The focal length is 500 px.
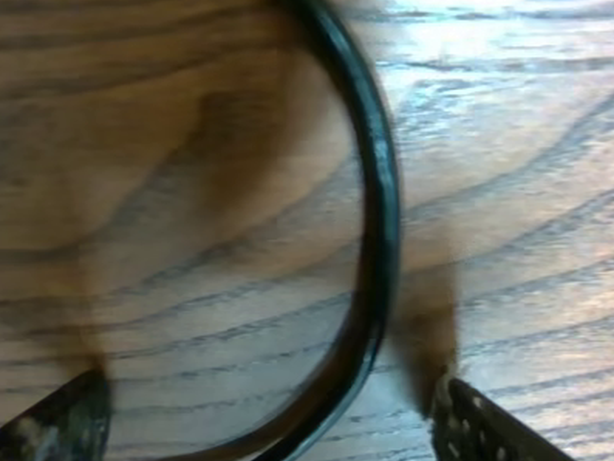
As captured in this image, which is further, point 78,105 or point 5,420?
point 5,420

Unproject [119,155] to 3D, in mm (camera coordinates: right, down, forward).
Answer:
(-28, -11, 73)

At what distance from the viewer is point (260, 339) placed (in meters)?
0.090

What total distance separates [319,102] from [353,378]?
5.0cm

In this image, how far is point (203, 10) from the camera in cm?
6.5

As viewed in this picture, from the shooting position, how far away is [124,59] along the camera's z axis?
0.067m

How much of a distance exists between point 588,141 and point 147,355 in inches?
3.18

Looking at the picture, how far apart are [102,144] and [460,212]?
0.183ft

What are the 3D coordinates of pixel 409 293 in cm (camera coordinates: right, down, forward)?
(1.7, 1.1, 8.7)

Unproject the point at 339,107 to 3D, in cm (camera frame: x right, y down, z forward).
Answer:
(0.5, -1.8, 7.2)

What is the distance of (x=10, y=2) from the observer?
63 millimetres

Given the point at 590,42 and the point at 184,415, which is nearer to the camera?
the point at 590,42

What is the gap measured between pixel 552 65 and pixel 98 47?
0.063 meters

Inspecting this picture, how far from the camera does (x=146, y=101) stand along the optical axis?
0.229 ft

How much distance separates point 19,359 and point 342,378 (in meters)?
0.060

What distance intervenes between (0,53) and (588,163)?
0.086m

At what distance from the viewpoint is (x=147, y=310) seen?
0.283ft

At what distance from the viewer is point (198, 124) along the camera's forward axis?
2.83 inches

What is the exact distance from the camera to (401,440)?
103mm

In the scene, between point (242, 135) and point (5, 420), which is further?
point (5, 420)

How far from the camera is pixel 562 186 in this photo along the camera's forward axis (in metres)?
0.079
